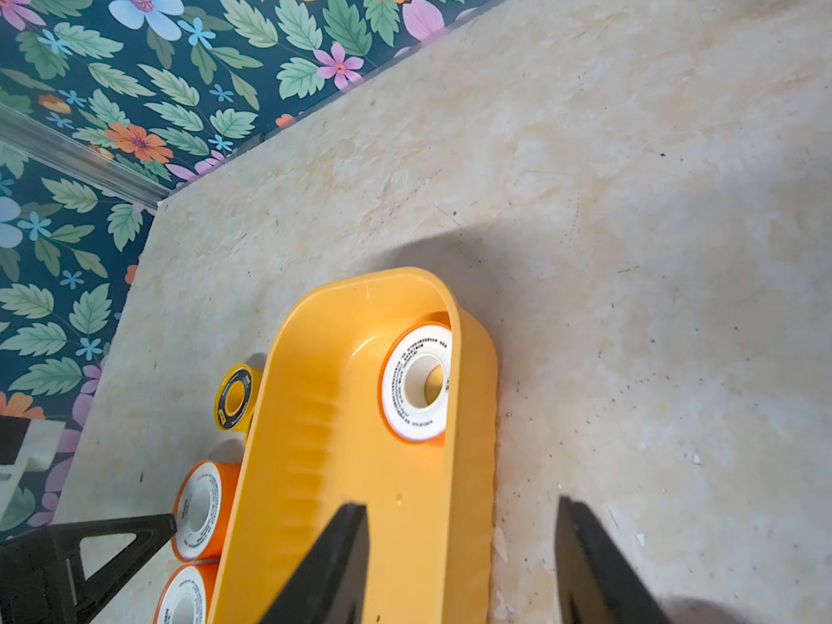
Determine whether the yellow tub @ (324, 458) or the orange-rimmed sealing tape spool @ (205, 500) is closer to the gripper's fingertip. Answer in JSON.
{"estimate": "yellow tub"}

